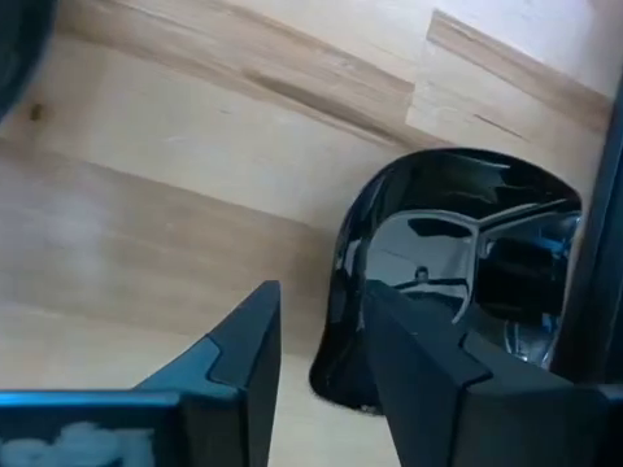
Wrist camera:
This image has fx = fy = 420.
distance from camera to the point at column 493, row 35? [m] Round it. Approximately 0.16 metres
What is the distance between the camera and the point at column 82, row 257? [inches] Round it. Approximately 5 inches
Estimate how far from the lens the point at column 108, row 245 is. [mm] Approximately 121 millimetres
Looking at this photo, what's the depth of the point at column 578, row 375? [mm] Approximately 170 millimetres
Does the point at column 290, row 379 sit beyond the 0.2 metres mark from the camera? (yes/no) No
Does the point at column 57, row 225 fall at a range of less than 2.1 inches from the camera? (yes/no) No
